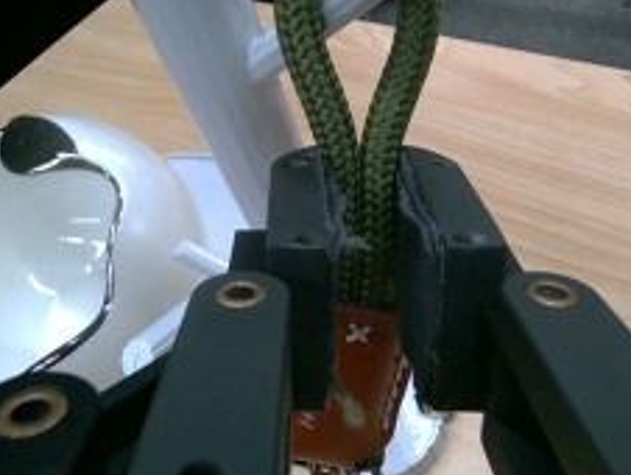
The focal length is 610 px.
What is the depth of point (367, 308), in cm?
9.6
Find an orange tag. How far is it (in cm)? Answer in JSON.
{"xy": [344, 434], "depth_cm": 9.6}
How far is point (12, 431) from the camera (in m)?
0.055
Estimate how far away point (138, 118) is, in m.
0.431
